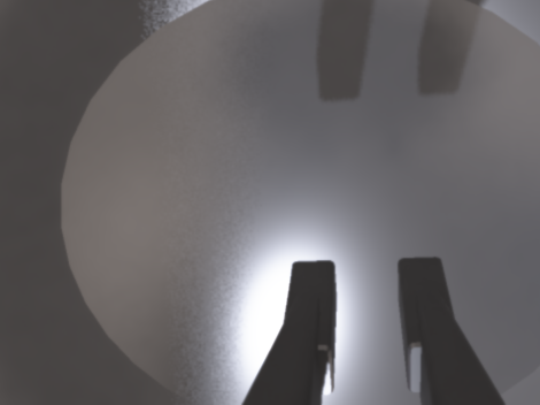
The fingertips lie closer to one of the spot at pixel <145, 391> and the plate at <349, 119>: the plate at <349, 119>.
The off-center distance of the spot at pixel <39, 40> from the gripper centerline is 6.9 centimeters left.
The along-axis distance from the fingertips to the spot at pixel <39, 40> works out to 2.4 centimeters.
